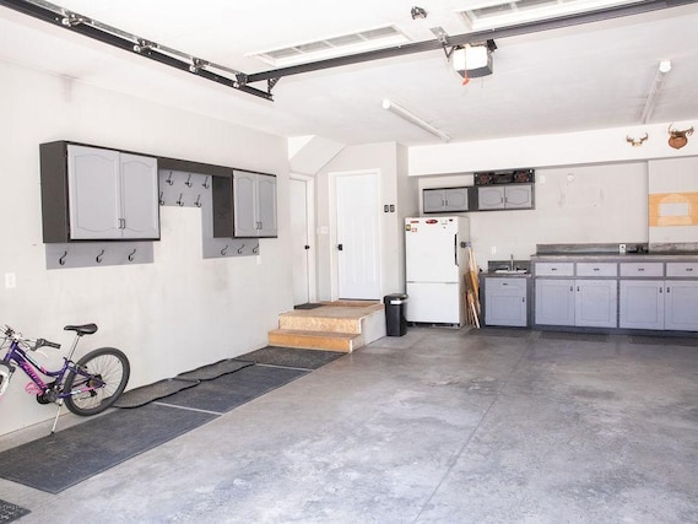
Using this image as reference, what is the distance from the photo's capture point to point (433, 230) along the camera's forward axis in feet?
26.3

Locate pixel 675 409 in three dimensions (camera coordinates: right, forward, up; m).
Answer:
(2.57, 4.30, -1.16)

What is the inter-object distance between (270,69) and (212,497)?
3234 mm

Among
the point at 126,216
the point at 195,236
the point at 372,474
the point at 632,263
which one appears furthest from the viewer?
the point at 632,263

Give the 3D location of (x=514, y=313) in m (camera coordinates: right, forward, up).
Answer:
(2.41, 7.91, -0.75)

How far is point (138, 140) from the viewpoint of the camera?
200 inches

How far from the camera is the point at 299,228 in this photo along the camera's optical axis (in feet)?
27.4

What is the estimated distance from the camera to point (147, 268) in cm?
518

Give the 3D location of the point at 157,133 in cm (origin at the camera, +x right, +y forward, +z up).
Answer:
(-188, 529, 126)

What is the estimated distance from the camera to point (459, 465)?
132 inches

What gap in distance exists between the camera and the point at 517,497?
294 cm

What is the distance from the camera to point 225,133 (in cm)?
616

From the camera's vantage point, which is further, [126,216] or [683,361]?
[683,361]

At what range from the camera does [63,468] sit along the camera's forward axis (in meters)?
3.40

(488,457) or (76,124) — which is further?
(76,124)

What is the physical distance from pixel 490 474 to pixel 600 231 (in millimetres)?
5777

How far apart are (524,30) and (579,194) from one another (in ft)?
16.6

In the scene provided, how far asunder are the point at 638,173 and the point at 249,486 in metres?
7.05

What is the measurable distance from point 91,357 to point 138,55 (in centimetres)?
237

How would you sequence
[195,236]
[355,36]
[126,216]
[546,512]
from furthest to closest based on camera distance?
[195,236] > [126,216] > [355,36] > [546,512]

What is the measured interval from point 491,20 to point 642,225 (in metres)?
5.32

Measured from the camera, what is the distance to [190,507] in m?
2.90

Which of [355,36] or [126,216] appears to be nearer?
[355,36]
